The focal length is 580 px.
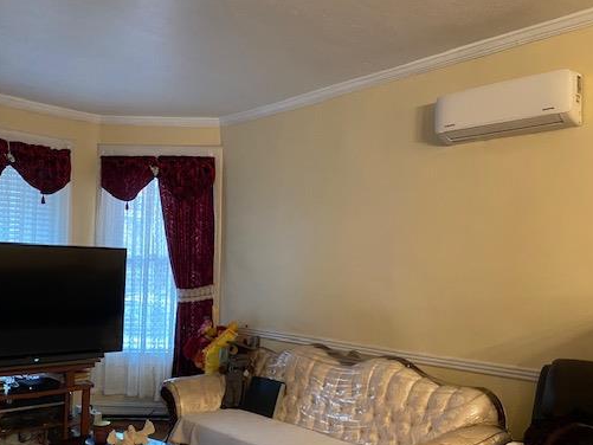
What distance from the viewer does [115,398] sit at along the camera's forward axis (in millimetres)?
5006

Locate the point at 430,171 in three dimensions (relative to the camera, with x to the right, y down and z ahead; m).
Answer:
(0.82, -0.32, 3.64)

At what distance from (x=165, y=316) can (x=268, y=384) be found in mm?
1562

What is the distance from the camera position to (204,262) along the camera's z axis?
5.01 metres

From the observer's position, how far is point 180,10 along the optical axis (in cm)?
295

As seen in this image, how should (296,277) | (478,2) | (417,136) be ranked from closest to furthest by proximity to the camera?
(478,2) → (417,136) → (296,277)

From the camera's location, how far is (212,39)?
3.35 metres

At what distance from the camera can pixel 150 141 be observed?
5.17m

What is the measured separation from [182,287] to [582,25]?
11.3 feet

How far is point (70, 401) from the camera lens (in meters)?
4.06

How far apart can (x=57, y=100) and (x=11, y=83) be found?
1.52 feet

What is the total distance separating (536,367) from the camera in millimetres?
3066

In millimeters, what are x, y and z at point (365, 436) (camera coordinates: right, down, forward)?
(388, 1209, 3267)

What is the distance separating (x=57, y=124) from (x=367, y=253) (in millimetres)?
2891

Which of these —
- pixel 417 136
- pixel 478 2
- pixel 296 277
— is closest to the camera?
pixel 478 2

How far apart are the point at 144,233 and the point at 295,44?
242cm

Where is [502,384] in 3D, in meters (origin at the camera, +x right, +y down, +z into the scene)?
(1.13, 0.89, 3.20)

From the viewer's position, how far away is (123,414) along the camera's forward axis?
496 cm

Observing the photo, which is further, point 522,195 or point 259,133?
point 259,133

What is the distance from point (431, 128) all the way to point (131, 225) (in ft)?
9.05

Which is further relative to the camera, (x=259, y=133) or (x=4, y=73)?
(x=259, y=133)

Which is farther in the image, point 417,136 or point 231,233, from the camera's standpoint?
point 231,233

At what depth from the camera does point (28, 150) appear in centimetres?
462
